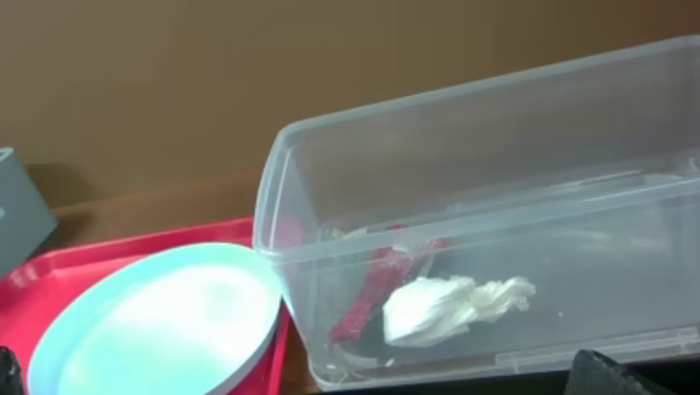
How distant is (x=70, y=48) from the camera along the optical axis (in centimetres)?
57.2

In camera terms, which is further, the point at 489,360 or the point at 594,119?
the point at 594,119

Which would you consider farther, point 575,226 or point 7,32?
point 7,32

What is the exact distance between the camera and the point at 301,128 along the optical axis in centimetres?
42.5

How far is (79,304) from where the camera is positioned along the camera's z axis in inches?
17.03

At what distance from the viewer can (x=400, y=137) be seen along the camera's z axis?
44.0cm

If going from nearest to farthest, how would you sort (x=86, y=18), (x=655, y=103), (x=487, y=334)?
(x=487, y=334) → (x=655, y=103) → (x=86, y=18)

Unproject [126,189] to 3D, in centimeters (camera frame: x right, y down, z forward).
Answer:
(-26.7, -0.9, 65.4)

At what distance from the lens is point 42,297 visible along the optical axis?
485mm

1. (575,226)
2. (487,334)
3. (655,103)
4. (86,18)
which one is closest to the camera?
(575,226)

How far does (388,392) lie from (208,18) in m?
0.42

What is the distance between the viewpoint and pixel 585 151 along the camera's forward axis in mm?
452

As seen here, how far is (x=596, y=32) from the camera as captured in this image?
566 mm

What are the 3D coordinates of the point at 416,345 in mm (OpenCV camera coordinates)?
(36, 82, 325)

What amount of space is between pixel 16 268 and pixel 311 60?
36.8 centimetres

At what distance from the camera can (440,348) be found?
1.067 ft

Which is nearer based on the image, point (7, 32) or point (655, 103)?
point (655, 103)

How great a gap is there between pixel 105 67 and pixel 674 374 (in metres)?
0.56

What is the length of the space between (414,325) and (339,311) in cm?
4.2

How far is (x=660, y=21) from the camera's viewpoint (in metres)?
0.56

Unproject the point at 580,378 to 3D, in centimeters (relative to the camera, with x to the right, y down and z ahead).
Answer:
(3.7, 2.9, 9.6)

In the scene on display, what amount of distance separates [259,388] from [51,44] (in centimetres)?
44.7

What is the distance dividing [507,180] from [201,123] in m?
0.33
